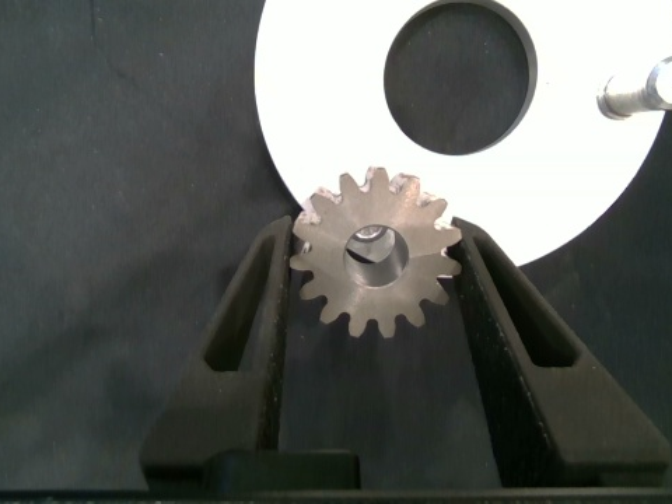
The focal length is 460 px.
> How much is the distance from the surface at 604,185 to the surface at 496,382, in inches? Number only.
4.1
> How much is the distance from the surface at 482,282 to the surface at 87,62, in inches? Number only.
6.2
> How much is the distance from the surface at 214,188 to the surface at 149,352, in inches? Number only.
2.9
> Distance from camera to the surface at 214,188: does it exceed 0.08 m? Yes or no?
Yes.
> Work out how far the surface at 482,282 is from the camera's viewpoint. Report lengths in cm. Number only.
9.5
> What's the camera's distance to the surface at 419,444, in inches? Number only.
7.4
